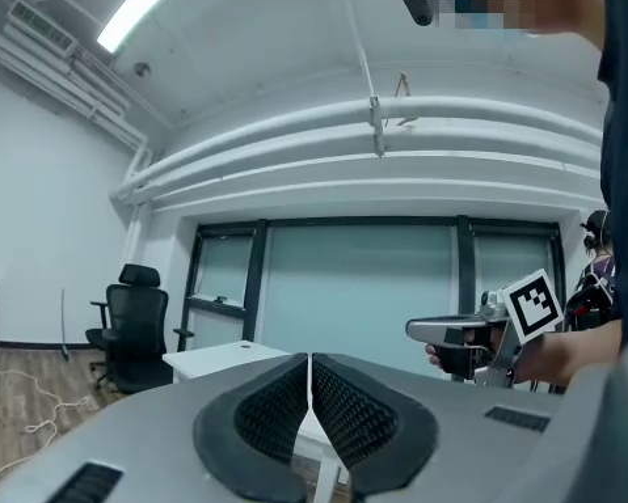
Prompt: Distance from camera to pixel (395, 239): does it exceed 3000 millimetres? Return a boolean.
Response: False

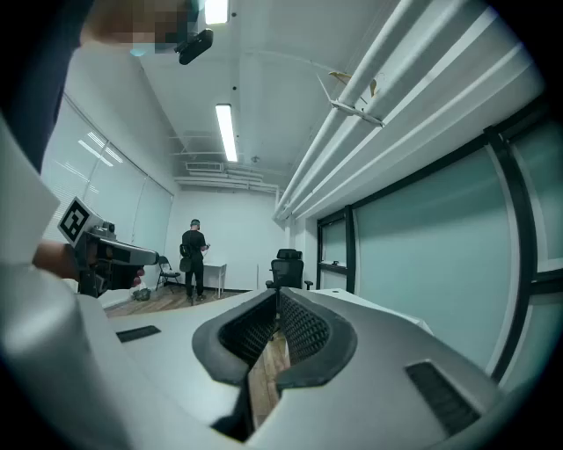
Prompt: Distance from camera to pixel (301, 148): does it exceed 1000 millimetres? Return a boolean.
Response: True

